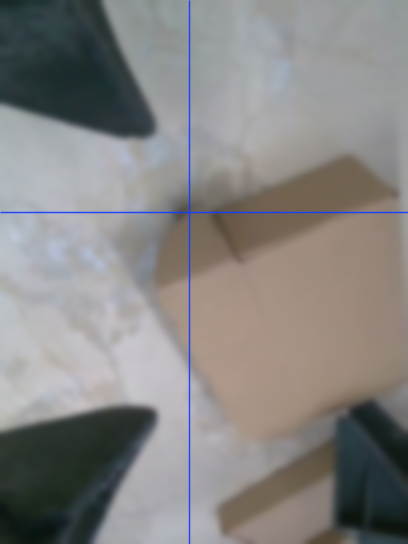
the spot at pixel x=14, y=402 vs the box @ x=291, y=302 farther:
the spot at pixel x=14, y=402
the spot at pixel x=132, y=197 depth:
0.271 metres
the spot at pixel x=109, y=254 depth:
0.290 metres
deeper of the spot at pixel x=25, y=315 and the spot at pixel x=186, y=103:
the spot at pixel x=25, y=315
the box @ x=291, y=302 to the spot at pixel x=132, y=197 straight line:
0.112 metres
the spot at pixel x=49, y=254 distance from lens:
0.282 metres
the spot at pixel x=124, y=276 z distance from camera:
0.302 metres
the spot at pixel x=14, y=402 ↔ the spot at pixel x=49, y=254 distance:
0.141 metres
